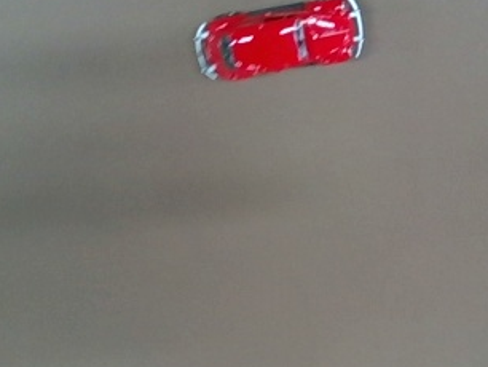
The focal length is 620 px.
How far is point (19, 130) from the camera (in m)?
0.476
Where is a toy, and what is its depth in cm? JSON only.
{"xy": [279, 39], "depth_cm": 42.3}
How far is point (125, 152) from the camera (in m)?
0.480
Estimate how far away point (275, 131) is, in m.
0.472
